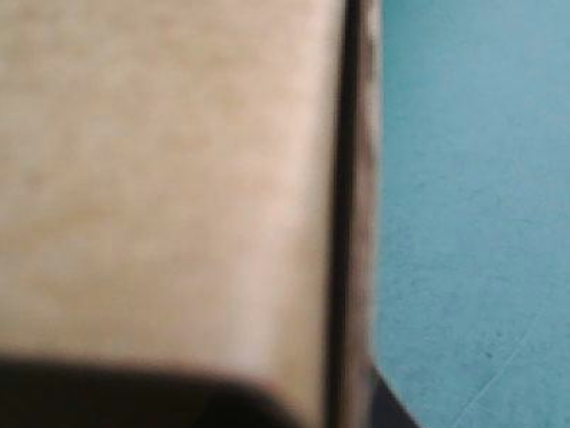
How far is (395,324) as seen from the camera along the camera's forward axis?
0.256 m

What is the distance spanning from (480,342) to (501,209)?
6.4cm

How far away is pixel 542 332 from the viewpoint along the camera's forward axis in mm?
256

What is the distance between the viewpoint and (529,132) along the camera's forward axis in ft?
1.047

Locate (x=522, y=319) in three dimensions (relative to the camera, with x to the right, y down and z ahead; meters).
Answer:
(0.086, 0.039, 0.259)

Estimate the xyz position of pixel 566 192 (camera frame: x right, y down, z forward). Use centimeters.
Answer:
(11.8, -0.9, 29.7)

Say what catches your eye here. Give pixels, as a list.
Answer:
- upright end wall (125,100)

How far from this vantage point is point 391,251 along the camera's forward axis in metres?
0.276

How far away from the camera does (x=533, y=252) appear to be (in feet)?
0.913

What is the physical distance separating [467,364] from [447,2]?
215 mm

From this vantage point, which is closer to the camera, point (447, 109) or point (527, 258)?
point (527, 258)

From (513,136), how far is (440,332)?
11.0cm

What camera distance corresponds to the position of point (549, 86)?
339 millimetres

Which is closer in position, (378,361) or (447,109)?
(378,361)

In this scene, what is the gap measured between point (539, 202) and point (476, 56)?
0.312 ft

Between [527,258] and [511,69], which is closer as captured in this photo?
[527,258]

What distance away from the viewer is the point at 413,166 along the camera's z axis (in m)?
0.304

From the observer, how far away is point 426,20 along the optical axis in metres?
0.370
